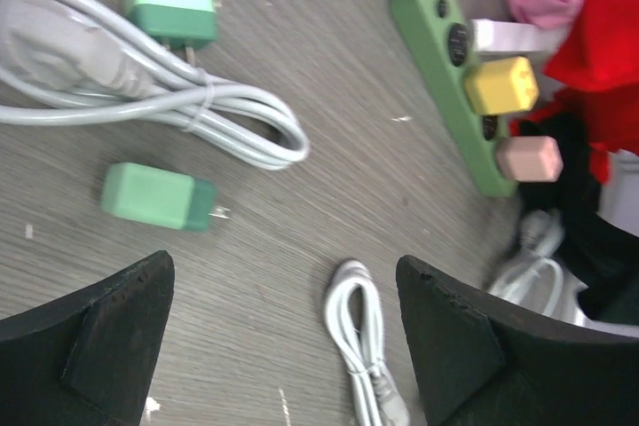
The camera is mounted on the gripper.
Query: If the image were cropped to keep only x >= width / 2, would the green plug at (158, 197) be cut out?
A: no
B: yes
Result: B
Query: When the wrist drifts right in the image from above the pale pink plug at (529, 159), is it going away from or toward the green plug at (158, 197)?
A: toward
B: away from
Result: B
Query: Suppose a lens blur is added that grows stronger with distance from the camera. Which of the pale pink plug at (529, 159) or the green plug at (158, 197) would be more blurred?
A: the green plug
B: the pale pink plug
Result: B
